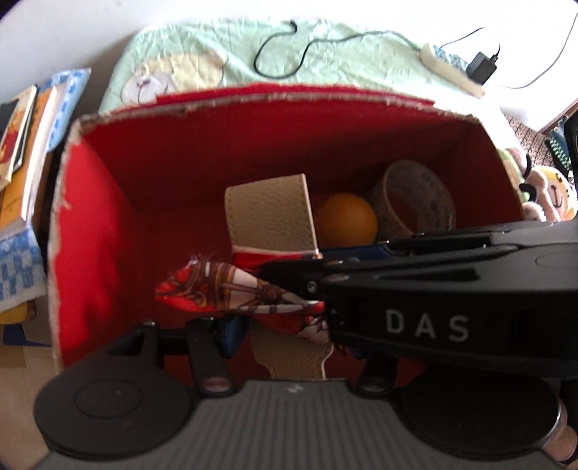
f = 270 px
[request] Quick one: the box seen at (90, 217) or the surface at (171, 344), which is farther out from the camera? Use a full sentence. If something is missing from the image, reply "skip".
[reply] In terms of distance to the camera, between the surface at (171, 344) and the box seen at (90, 217) the larger belongs to the box seen at (90, 217).
[request] What's the as-the-crow-flies distance from the surface at (98, 146) to the orange ball seen at (347, 221) in cm? Use a full sentence. If something is missing from the image, reply "skip".
[reply] In the real scene, the surface at (98, 146) and the orange ball seen at (347, 221) are separated by 18 centimetres, point to point.
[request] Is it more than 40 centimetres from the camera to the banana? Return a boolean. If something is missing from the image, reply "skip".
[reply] skip
